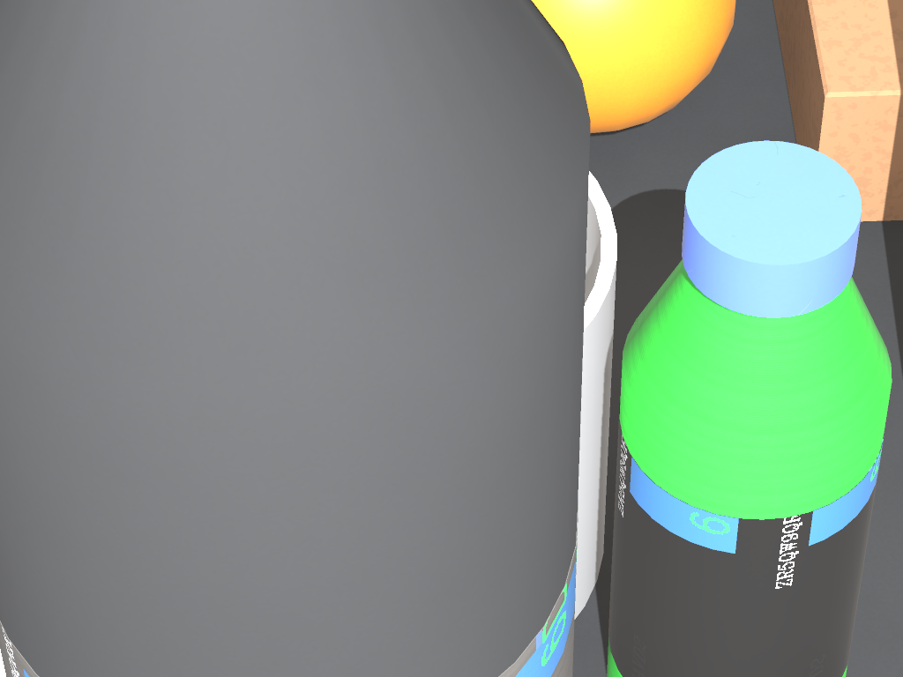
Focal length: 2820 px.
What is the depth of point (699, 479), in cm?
50.3
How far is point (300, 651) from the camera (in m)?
0.369
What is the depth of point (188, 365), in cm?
32.9
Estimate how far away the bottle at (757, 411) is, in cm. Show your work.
Real size ≈ 4.8 cm
Edge pixels: (620, 405), (885, 418)
Size in pixels = √((885 − 620)² + (418 − 405)²) = 265 px
Distance from the camera = focal length × real size / size in pixels = 2820 × 4.8 / 265 = 51.1 cm
